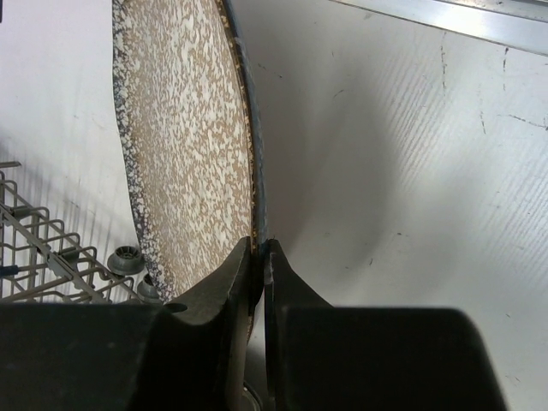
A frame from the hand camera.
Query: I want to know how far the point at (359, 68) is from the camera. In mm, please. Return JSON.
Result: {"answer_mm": 216}
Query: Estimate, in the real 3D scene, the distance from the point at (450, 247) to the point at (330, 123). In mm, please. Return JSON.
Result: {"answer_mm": 112}
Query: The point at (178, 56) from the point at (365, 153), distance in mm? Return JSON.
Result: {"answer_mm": 129}
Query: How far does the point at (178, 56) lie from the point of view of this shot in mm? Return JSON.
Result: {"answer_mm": 185}
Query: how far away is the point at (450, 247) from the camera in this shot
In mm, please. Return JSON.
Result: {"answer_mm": 207}
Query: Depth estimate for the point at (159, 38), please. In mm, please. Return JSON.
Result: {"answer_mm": 206}
